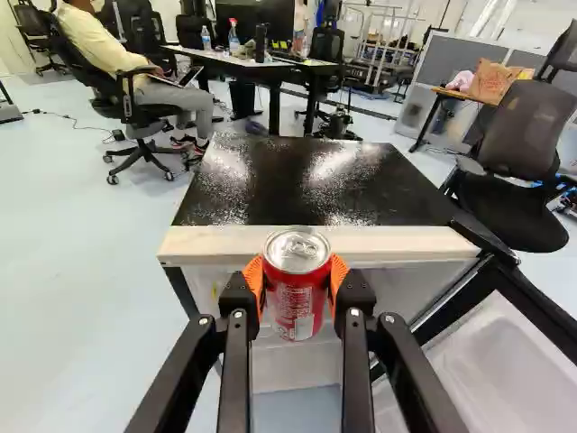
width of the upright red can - 4.6 cm
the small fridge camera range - 38.4 cm
